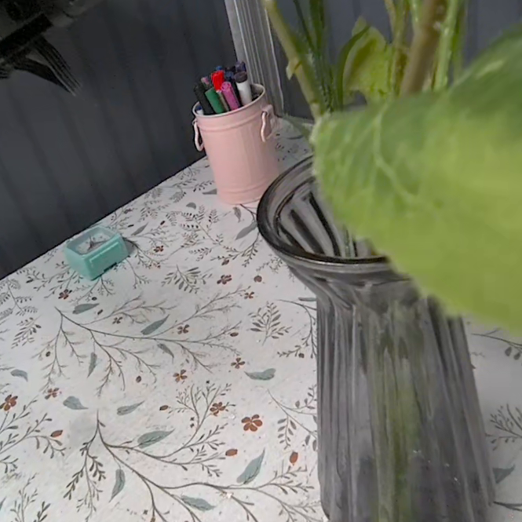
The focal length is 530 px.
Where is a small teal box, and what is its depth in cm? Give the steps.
Location: (98, 247)
Opposite edges: (71, 266), (119, 234)
Apparent size = sqrt((119 - 71)^2 + (266 - 234)^2) = 58 px
Real size ≈ 7.0 cm
Distance from the camera = focal length * real size / apparent size = 530 * 7.0 / 58 = 64.0 cm
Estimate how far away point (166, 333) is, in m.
0.544
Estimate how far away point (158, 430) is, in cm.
44.6
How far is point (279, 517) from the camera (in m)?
0.359
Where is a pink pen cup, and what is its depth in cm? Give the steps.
Location: (235, 136)
Opposite edges: (209, 159), (276, 135)
Apparent size = sqrt((276 - 209)^2 + (159 - 135)^2) = 71 px
Real size ≈ 9.1 cm
Distance from the camera = focal length * real size / apparent size = 530 * 9.1 / 71 = 67.9 cm
